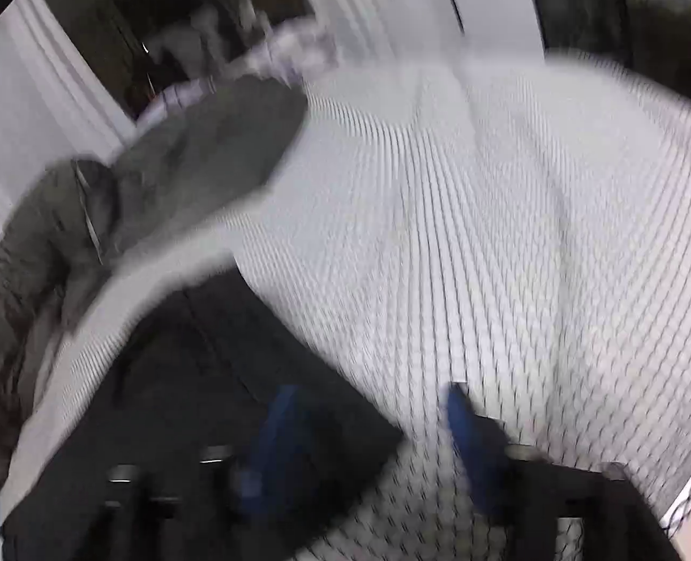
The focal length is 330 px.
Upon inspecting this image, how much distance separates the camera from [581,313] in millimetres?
159

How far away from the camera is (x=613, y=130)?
0.216 m

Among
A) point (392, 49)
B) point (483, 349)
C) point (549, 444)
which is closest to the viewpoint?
point (549, 444)

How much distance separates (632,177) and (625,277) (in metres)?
0.107

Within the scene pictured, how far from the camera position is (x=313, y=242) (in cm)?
31.0

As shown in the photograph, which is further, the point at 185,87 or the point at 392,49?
the point at 392,49

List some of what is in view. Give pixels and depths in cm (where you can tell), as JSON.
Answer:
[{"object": "duvet", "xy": [59, 261]}, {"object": "mattress", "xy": [515, 234], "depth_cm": 21.5}, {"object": "pants", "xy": [193, 395]}]

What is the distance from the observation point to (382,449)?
0.162m

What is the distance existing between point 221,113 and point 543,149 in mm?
772

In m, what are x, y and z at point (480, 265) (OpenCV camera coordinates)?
(0.093, -0.011, 0.214)

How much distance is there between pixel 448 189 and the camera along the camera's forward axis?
0.275m

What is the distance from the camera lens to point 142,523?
47mm

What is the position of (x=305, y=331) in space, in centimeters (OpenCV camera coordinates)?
(-3.0, 3.8, 24.3)

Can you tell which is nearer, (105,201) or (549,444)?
(549,444)

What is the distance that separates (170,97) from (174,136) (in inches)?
16.69

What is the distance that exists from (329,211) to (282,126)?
36.8 centimetres

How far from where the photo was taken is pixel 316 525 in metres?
0.143

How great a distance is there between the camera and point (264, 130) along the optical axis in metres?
0.590
